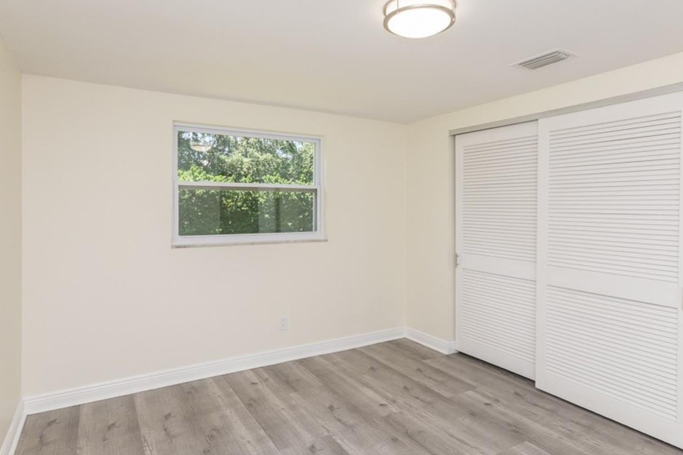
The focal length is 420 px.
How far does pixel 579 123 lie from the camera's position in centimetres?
300

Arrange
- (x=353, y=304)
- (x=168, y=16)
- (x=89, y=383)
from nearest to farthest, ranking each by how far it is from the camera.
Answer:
(x=168, y=16) < (x=89, y=383) < (x=353, y=304)

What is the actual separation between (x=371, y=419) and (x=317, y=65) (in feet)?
7.80

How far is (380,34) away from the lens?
86.2 inches

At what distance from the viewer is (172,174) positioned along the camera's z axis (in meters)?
3.39

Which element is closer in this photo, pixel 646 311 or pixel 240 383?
pixel 646 311

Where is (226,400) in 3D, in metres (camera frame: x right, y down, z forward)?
(-0.85, 1.27, 3.17)

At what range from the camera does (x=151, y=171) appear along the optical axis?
328 cm

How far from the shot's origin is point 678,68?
2461 millimetres

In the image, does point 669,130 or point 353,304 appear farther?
point 353,304

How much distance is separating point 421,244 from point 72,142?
129 inches

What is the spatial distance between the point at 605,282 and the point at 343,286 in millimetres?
2279

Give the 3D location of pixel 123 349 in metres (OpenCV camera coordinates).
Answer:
(-1.67, 0.93, 3.24)

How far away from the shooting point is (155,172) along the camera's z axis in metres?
3.30

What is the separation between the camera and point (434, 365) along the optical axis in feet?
12.7

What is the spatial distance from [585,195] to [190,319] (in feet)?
10.4

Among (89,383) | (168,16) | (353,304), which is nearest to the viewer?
(168,16)

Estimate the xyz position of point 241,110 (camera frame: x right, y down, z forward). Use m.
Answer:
(-0.88, -1.04, 3.65)

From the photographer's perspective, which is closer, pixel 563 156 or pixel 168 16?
pixel 168 16

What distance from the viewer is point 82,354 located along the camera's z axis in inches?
122

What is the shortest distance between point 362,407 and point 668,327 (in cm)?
201

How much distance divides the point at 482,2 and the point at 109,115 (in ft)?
8.80

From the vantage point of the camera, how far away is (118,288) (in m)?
3.20
